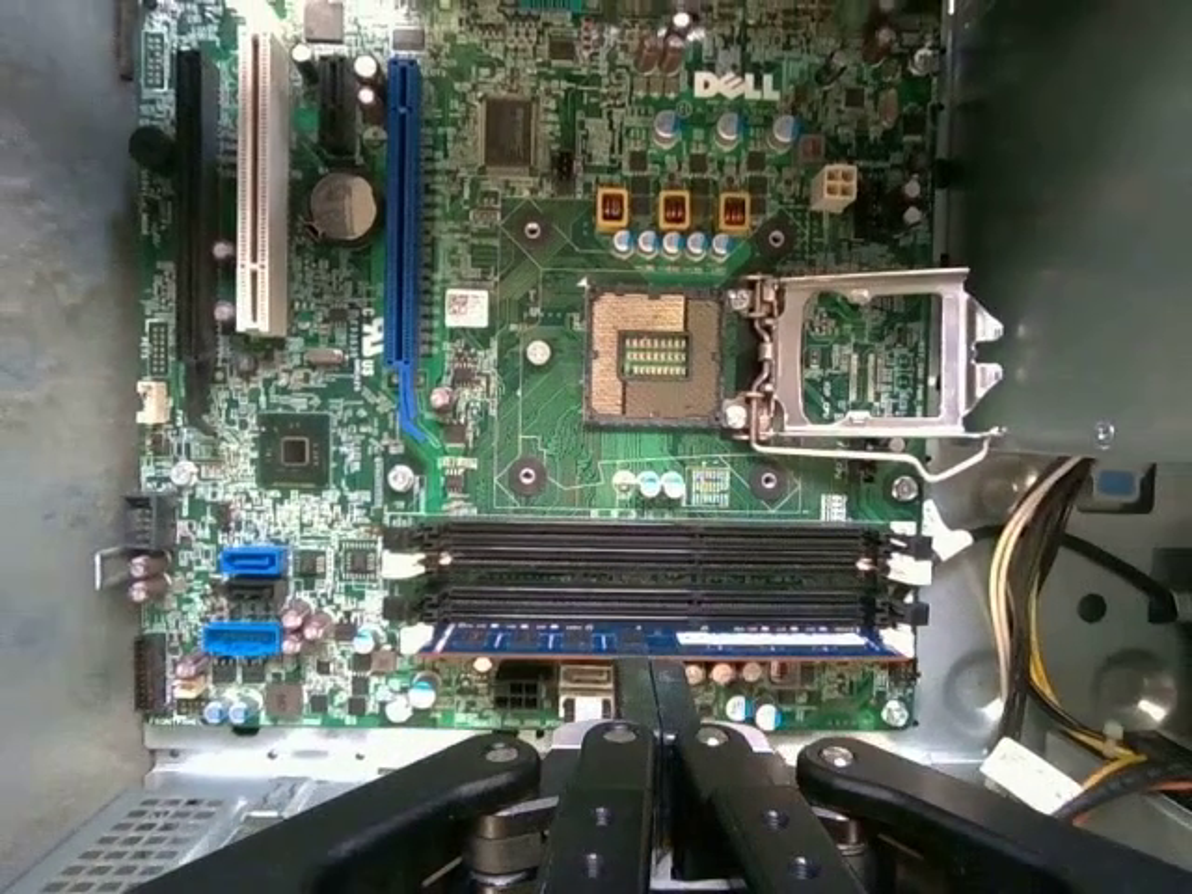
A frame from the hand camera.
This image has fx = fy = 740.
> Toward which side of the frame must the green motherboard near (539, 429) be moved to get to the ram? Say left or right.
Right
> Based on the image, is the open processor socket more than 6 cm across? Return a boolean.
False
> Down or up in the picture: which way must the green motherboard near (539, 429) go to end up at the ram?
Down
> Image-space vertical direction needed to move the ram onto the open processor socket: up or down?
Up
